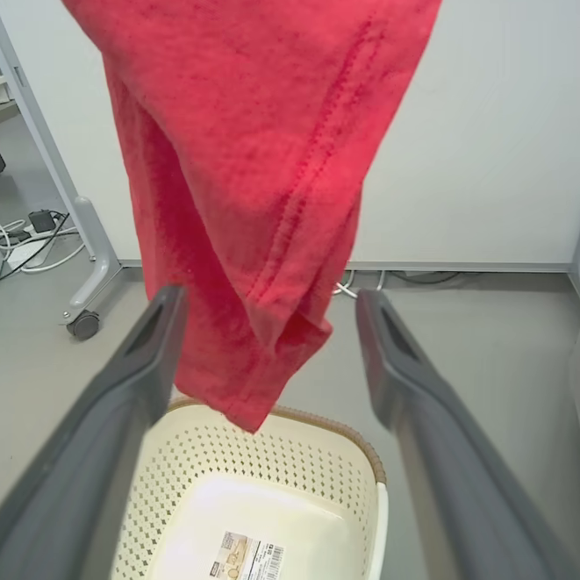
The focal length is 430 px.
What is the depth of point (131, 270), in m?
1.101
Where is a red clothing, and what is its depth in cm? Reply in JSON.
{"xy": [261, 53], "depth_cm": 10.4}
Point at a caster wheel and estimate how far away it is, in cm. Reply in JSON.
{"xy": [85, 325], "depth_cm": 89.9}
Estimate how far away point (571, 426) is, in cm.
58.3
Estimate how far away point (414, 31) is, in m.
0.103
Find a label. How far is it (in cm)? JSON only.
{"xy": [248, 558], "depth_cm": 50.9}
